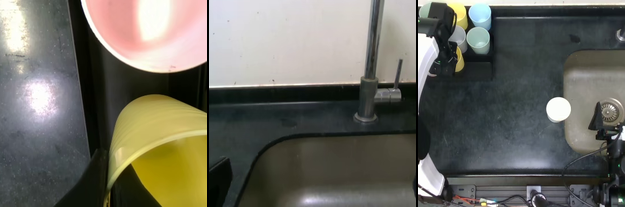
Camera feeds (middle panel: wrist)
What is the current distance between the fingertips and the tap at 372,57?
Options: 0.304 meters | 0.203 meters
0.304 meters
